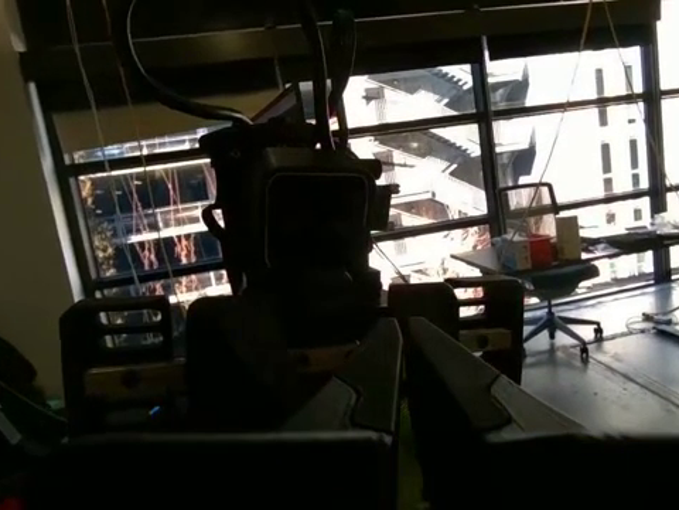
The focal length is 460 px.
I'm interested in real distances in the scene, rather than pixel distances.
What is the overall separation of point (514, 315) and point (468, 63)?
3.71 m

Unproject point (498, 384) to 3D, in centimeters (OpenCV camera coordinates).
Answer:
(2.5, 2.0, 7.0)

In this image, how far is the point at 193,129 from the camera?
3304mm

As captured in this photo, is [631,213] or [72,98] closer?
[72,98]

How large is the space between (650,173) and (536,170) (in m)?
1.09

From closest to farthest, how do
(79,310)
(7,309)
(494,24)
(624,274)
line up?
(79,310) → (7,309) → (494,24) → (624,274)

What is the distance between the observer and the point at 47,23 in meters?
2.97

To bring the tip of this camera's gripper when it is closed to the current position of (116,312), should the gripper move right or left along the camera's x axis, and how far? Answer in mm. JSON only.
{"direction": "left", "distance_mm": 99}

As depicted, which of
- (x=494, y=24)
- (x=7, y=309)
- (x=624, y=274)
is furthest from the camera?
(x=624, y=274)

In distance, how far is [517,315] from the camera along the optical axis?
0.20 metres

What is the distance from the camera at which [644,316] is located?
3201mm

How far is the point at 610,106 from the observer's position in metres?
3.67

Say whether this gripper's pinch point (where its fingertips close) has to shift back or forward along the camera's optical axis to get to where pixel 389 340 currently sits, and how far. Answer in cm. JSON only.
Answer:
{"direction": "back", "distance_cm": 1.9}

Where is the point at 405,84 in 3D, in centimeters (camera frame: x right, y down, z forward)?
(50.5, -129.7, 345.2)

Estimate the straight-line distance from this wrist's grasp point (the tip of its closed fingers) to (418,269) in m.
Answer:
3.55

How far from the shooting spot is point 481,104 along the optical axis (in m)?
3.54

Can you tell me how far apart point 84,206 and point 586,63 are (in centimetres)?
400.7

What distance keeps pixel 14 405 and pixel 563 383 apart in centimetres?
273.5

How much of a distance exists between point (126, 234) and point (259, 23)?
177.0 cm

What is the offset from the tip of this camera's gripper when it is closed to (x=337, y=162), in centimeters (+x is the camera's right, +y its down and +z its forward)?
(-1.7, -5.8, 8.9)

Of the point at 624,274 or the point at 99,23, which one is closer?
the point at 99,23

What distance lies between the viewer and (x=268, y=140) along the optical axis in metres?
0.24

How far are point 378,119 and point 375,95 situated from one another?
0.18m

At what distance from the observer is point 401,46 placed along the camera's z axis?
3.40m

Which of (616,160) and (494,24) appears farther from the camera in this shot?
(616,160)

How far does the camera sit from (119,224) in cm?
336.7

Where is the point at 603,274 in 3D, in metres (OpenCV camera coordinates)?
(2.199, 0.159, 3.679)
